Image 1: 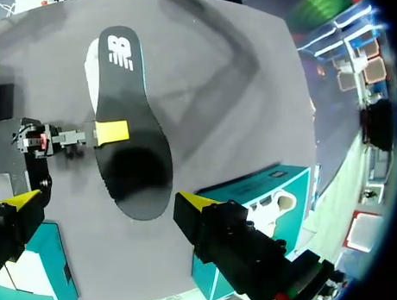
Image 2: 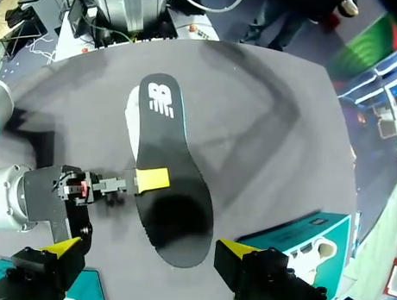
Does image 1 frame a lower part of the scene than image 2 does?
yes

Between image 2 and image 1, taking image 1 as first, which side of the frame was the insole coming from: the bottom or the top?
the top

